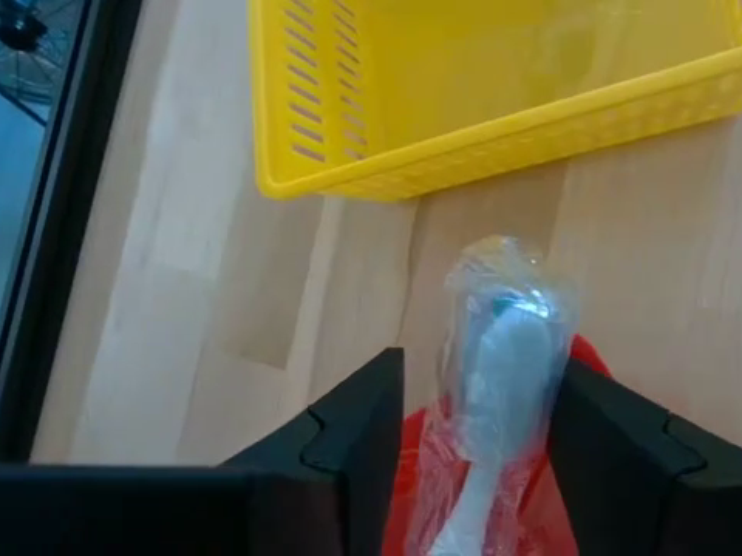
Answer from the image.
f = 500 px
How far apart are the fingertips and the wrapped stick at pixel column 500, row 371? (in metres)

0.013 metres.

